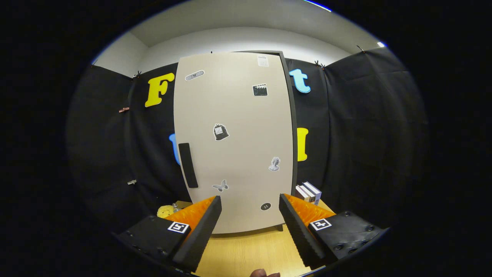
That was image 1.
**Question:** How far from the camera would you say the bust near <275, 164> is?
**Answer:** 36.1cm

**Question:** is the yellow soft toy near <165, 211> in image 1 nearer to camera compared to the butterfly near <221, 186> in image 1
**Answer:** no

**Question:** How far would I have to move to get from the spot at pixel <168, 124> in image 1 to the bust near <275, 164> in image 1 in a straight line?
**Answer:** 77.3cm

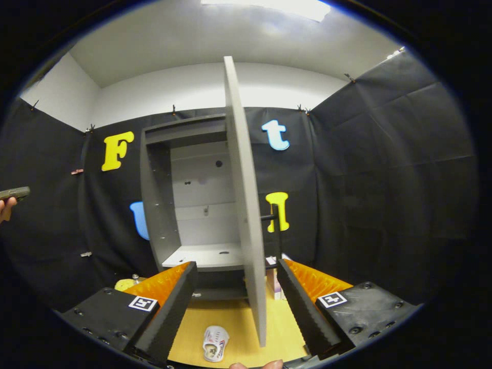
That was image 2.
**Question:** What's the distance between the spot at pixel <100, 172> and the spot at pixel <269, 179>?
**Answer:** 117.3cm

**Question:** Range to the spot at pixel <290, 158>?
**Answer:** 108.7cm

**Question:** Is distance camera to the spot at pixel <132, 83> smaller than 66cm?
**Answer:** no

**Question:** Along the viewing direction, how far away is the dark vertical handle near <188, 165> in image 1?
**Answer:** 30.0cm

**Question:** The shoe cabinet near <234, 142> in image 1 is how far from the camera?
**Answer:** 33.0cm

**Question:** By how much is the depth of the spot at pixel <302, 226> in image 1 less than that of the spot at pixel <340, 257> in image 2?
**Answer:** 80.4cm

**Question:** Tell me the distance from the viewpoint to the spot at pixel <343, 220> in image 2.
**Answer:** 89.9cm

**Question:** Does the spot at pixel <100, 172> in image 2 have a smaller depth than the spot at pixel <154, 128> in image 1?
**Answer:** no

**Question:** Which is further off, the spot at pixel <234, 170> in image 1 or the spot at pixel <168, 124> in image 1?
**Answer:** the spot at pixel <168, 124> in image 1

